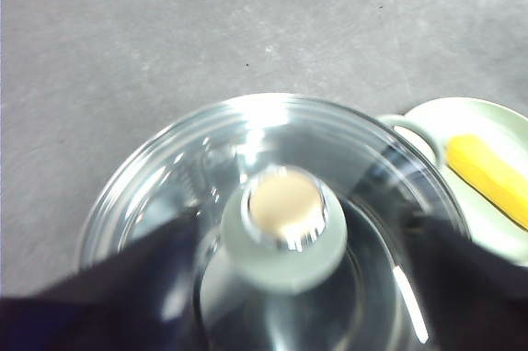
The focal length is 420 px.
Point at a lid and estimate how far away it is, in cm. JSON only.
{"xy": [304, 176], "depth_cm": 22.0}
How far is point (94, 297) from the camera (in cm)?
7.8
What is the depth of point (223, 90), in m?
0.502
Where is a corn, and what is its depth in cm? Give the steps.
Location: (498, 181)
Edges: (494, 204), (519, 173)
Span in pixels = sqrt((519 - 494)**2 + (204 - 173)**2) = 40 px
Actual span ~ 3.8 cm
Distance from the camera = focal length * actual span / span in pixels = 420 * 3.8 / 40 = 39.9 cm
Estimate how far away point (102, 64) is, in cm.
51.6
